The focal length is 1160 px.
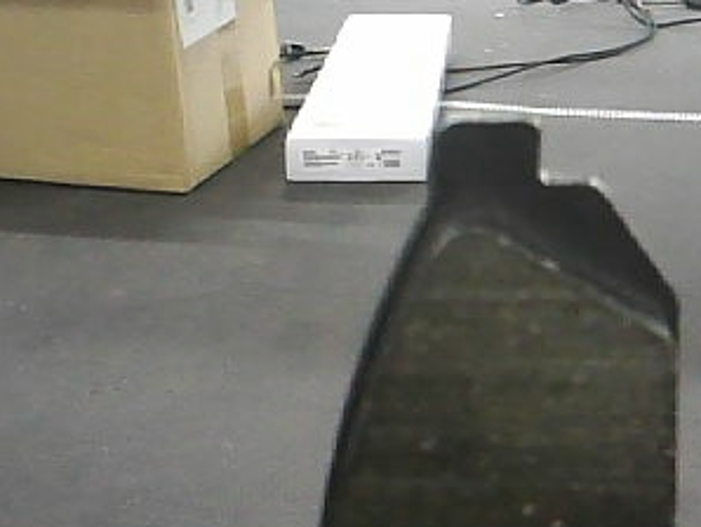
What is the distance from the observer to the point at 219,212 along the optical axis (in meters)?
1.079

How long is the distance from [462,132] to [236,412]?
0.634 meters

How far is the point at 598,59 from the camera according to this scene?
5.109 ft

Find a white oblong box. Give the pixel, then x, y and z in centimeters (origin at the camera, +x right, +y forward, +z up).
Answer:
[372, 97], at (2.4, 123.5, 17.3)

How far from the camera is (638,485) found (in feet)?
0.366

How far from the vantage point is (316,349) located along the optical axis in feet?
2.685

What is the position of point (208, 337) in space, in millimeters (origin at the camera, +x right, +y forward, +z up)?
(-101, 846, -54)

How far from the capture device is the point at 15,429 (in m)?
0.739

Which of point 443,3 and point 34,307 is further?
point 443,3

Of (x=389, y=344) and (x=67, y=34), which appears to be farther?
(x=67, y=34)

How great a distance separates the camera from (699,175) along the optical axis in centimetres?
111.5

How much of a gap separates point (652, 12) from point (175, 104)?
0.993 meters

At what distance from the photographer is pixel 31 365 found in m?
0.818

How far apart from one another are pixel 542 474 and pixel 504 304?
0.057ft

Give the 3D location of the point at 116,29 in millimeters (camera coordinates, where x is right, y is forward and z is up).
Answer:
(-203, 1074, 205)

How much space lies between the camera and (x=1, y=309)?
0.906 metres

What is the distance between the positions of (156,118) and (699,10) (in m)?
1.050

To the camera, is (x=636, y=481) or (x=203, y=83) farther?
(x=203, y=83)
